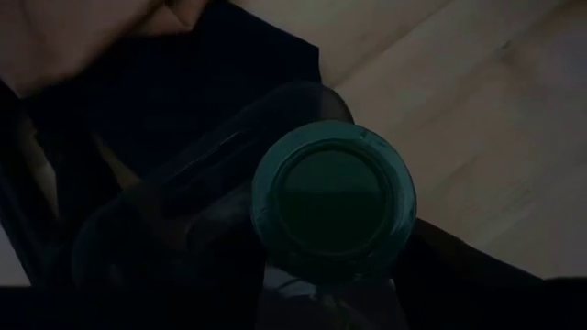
Of the surface at (526, 160) and the surface at (356, 209), the lower depth value goes to the surface at (356, 209).
Given the lid at (332, 196) and the surface at (547, 88), the farther one from the lens is the surface at (547, 88).
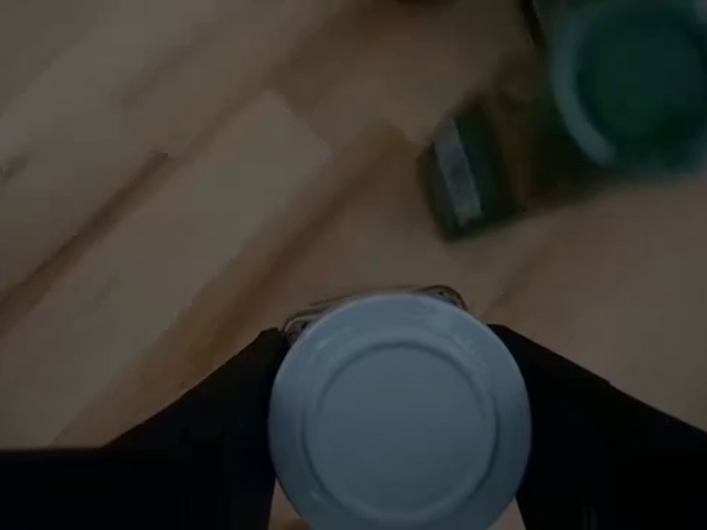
Of the white-lidded spice jar at (399, 405) and the surface at (641, 37), the lower depth value goes to the white-lidded spice jar at (399, 405).
Given the surface at (569, 80) and the surface at (566, 211), the farther one from the lens is the surface at (566, 211).
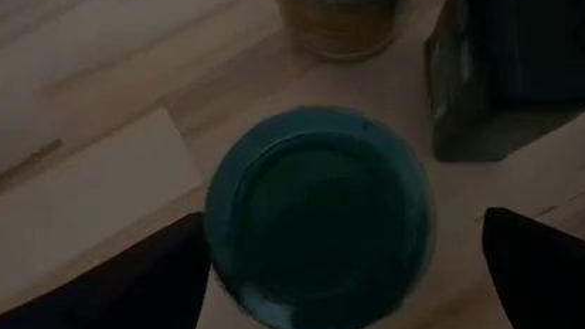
Of the green lid at (319, 219) and the surface at (84, 179), the lower depth value goes to the green lid at (319, 219).
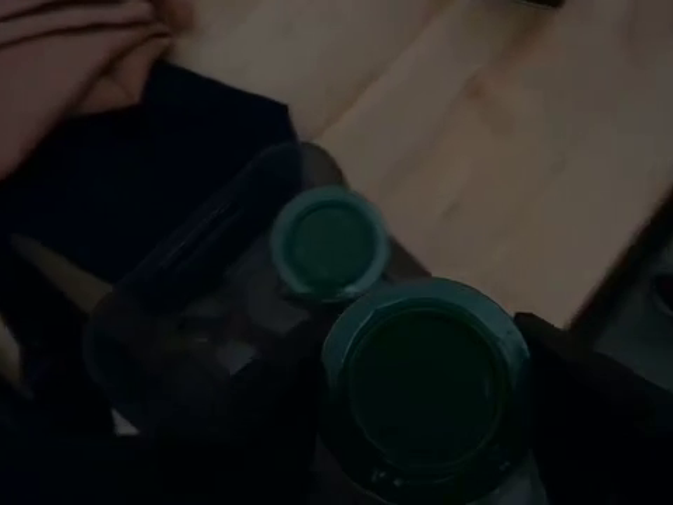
Of the green-lidded jar at (424, 378) and the surface at (244, 114), the lower depth value goes to the green-lidded jar at (424, 378).
